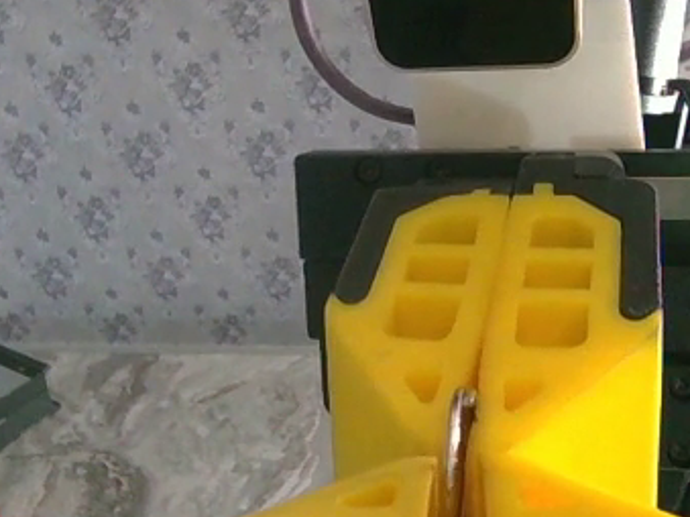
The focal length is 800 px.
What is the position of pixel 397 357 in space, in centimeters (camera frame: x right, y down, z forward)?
(0.7, 1.3, 11.0)

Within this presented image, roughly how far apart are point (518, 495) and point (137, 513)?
55.6cm

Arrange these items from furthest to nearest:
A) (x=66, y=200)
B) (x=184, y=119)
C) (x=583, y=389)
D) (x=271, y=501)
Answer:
(x=66, y=200)
(x=184, y=119)
(x=271, y=501)
(x=583, y=389)

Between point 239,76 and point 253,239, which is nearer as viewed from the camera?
point 239,76

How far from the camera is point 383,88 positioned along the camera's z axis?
70.2 cm

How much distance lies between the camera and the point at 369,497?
0.08 metres

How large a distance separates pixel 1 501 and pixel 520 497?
61.4 centimetres

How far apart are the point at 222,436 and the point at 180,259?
0.735 feet

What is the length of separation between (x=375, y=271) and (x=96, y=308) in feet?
2.55

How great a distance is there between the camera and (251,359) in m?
0.74

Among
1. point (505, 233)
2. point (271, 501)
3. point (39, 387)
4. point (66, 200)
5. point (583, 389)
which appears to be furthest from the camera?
point (66, 200)

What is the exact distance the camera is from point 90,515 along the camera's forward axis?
593 millimetres

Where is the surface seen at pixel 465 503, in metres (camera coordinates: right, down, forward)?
(0.014, 0.028, 0.092)

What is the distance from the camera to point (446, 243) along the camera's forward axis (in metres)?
0.14

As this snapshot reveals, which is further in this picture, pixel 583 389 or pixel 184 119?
pixel 184 119

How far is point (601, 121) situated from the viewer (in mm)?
163

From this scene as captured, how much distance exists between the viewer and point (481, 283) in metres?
0.12

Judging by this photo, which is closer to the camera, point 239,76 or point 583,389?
point 583,389

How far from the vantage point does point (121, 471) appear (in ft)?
2.07

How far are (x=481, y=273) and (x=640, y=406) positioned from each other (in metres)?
0.03

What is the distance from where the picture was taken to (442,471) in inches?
3.63

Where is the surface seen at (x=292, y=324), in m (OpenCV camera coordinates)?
(-0.052, 0.066, 0.831)

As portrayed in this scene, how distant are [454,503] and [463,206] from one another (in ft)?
0.20
